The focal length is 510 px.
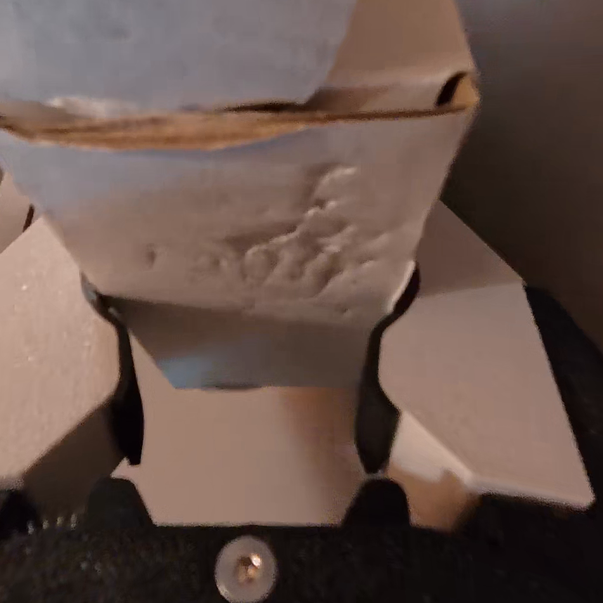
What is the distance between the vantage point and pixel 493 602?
5.5cm

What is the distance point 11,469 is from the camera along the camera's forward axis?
0.063 m

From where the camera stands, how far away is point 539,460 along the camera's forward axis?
0.072 meters

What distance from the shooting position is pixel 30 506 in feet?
0.209

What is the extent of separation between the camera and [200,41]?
4.6 cm

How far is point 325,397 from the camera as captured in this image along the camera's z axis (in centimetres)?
16.1

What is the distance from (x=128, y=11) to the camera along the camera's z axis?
0.044 m
